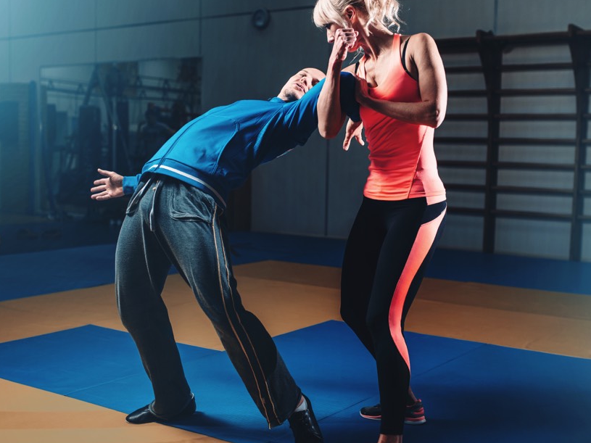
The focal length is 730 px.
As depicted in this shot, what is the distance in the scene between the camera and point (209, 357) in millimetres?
3377

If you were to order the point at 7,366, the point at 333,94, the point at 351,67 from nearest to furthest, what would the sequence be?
the point at 333,94 < the point at 351,67 < the point at 7,366

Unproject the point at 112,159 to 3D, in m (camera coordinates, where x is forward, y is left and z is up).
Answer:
(9.10, 2.28, 0.77)

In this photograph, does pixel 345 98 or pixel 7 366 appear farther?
pixel 7 366

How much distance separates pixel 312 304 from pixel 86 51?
6591 millimetres

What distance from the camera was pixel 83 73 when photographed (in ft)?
32.2

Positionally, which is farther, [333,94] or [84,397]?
[84,397]

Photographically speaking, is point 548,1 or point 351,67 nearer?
point 351,67

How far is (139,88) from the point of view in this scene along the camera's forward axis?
913 cm

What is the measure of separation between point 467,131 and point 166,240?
5.41 meters

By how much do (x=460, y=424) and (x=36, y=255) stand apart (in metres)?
4.72

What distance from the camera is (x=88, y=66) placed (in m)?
9.74

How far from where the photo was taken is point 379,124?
2191 mm

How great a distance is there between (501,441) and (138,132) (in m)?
7.35

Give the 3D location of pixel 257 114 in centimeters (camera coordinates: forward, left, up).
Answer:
(222, 12, 33)

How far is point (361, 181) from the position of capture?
7806mm

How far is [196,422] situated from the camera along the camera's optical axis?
253 cm

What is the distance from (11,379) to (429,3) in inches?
225

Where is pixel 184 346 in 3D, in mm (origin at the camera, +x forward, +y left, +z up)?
(3561, 543, -614)

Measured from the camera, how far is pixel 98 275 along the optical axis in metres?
5.53

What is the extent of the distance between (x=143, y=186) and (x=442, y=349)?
185 centimetres

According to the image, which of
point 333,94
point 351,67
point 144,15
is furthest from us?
point 144,15

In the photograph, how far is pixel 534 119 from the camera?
669cm
